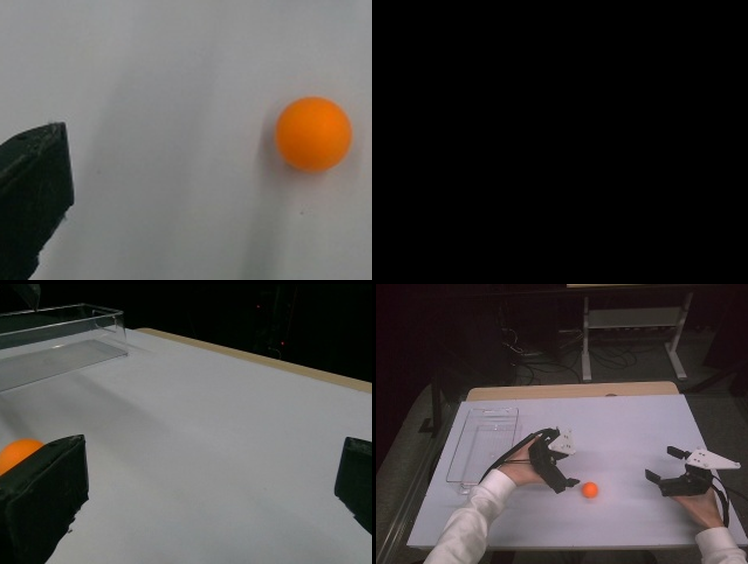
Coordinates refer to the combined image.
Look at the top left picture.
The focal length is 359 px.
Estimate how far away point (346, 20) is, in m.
0.244
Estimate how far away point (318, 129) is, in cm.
18.1
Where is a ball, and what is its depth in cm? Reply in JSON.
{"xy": [313, 134], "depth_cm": 18.1}
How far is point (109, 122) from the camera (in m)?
0.247
